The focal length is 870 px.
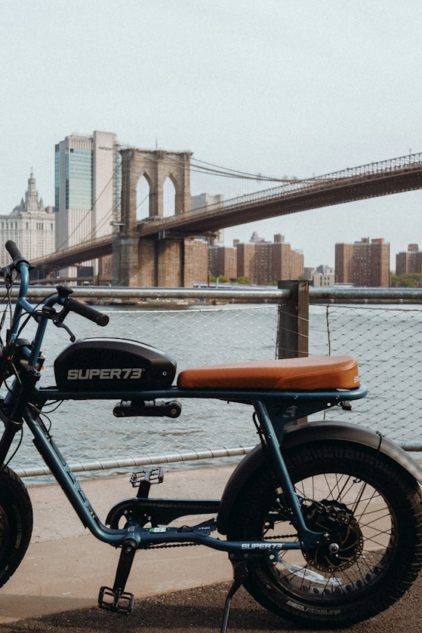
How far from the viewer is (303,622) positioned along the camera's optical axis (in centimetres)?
280

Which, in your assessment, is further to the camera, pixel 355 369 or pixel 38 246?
pixel 38 246

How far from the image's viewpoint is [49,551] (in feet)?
11.2

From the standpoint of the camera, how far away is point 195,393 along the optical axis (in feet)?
8.91

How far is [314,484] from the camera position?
2900 mm

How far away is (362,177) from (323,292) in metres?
31.8

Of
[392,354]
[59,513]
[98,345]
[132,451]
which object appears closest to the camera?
[98,345]

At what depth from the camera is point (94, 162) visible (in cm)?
7461

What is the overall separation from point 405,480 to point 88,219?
6893 cm

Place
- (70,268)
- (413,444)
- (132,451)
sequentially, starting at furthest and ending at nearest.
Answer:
(70,268), (132,451), (413,444)

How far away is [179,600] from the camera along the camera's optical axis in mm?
2984

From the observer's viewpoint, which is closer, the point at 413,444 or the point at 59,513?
the point at 59,513

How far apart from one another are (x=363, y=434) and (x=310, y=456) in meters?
0.18

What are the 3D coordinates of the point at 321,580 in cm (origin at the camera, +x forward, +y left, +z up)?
(289, -36, -87)

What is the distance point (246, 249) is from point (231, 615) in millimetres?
52668

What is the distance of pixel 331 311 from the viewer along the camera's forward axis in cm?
561

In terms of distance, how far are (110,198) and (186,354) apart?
176 ft

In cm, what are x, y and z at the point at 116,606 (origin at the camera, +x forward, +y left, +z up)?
(269, 29, -91)

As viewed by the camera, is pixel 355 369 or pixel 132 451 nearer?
pixel 355 369

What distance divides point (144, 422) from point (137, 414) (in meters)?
9.81

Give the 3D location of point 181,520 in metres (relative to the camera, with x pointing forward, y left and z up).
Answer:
(3.83, 0.13, -0.90)

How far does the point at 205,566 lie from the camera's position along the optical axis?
334cm

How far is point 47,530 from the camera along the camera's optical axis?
3.69m
